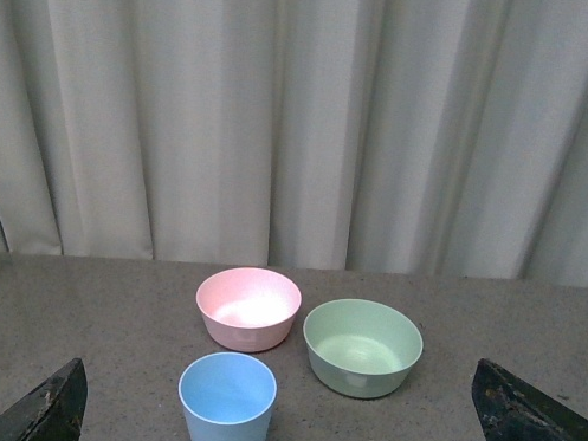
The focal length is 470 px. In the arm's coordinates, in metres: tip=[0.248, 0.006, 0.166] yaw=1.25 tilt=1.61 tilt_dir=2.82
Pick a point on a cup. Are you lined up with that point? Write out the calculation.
Cup: at (226, 389)
Going straight down, the gripper lands: below the image
Gap right in the image ≈ -0.019 m
Gap up in the image ≈ 0.236 m
Image right, in the arm's axes = (cos(yaw), sin(yaw)) = (cos(1.25), sin(1.25)) = (0.315, 0.949)
Image up, in the arm's axes = (-sin(yaw), cos(yaw)) = (-0.949, 0.315)
Move = gap right × image right + gap up × image up = -0.019 × (0.315, 0.949) + 0.236 × (-0.949, 0.315) = (-0.230, 0.056) m
Target = tip + move = (0.248, 0.006) + (-0.230, 0.056) = (0.018, 0.062) m
Length of the move = √((-0.230)² + 0.056²) = 0.237 m
Lined up (within 0.02 m)? 0.237 ≥ 0.02, so no
